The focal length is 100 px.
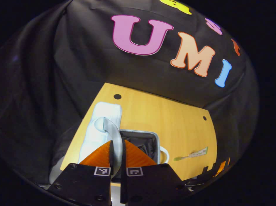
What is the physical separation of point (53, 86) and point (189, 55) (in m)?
1.001

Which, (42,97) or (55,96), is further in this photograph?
(55,96)

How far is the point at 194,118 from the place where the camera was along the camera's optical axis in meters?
0.714

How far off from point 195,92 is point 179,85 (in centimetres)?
19.5

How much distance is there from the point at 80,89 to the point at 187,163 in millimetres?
1052

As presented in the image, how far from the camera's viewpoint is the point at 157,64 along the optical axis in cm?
54.7

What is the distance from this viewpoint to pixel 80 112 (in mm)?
939

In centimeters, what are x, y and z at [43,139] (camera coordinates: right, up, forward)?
(-75.0, -34.5, 40.7)

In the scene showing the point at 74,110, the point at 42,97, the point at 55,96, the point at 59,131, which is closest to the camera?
the point at 42,97

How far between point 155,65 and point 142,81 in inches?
6.61

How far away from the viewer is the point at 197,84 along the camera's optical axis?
64.8 cm

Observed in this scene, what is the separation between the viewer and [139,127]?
0.512 metres

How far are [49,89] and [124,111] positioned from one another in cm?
58.7

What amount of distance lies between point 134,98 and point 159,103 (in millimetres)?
203

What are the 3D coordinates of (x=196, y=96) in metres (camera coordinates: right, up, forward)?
(0.542, 0.067, 0.742)

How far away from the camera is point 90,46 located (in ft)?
1.371

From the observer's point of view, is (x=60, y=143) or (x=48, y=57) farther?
(x=60, y=143)

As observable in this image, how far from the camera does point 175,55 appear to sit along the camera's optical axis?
0.488 m

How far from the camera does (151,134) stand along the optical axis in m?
0.380

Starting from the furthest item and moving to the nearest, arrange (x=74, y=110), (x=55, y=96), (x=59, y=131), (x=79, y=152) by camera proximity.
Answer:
(x=74, y=110)
(x=59, y=131)
(x=55, y=96)
(x=79, y=152)

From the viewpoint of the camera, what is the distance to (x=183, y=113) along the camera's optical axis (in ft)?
2.342

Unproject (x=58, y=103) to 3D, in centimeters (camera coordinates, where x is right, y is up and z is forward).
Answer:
(-66.2, -0.3, 58.2)
